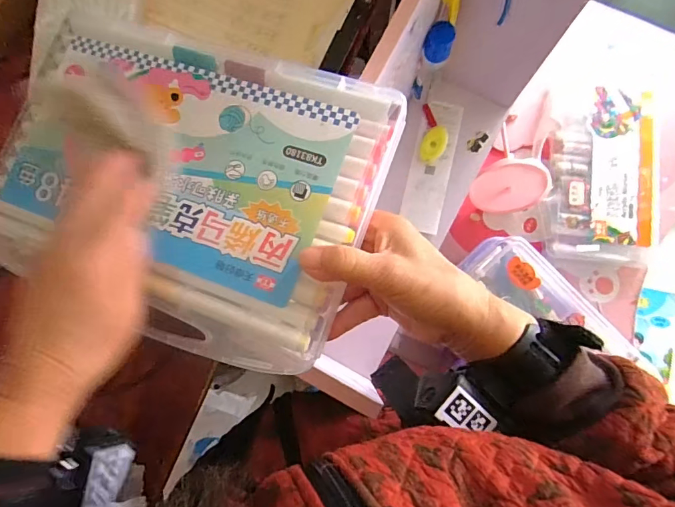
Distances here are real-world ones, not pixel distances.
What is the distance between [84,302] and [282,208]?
0.126m

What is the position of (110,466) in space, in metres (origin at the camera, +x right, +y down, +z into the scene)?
(-0.141, 0.132, 0.257)

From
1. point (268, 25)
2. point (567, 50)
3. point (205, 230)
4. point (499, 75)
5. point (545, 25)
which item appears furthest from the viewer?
point (567, 50)

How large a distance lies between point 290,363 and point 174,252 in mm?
105

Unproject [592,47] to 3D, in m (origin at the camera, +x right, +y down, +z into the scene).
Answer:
(0.406, -0.328, 0.717)

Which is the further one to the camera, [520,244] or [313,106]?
[520,244]

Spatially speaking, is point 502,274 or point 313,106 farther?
point 502,274

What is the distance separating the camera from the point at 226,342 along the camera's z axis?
27.2cm

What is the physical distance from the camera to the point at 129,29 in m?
0.330

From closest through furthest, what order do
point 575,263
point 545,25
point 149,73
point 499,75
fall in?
point 149,73
point 545,25
point 499,75
point 575,263

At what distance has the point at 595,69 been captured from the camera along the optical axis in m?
0.693

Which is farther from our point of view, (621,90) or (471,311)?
(621,90)

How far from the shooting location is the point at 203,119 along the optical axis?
0.969 ft

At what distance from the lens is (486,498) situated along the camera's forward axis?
183 millimetres

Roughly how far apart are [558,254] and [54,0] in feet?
2.122

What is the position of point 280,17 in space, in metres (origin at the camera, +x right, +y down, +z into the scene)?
(-0.051, -0.205, 0.379)

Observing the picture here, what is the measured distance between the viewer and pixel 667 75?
0.704 metres

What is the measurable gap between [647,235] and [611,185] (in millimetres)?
85

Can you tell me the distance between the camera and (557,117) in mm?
664

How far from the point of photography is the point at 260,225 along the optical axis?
27.6cm

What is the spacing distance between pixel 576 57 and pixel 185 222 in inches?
27.43

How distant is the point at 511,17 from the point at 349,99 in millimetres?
243

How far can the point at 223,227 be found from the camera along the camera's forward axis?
27.9 cm
